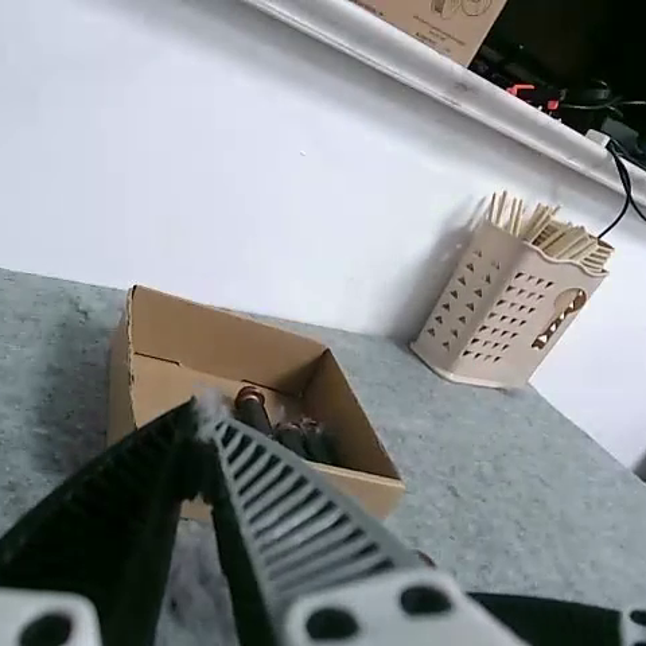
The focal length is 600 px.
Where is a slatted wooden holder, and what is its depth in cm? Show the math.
Pixel: (505, 303)
Endpoints: (467, 382), (542, 251)
Apparent size = √((542 - 467)² + (382 - 251)²) = 151 px
Real size ≈ 15.5 cm
Depth = focal length × real size / apparent size = 600 × 15.5 / 151 = 61.6 cm
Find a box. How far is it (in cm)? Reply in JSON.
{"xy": [148, 385], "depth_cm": 40.4}
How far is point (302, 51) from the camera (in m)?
0.47
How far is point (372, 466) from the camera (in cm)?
36.2
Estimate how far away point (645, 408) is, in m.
0.98
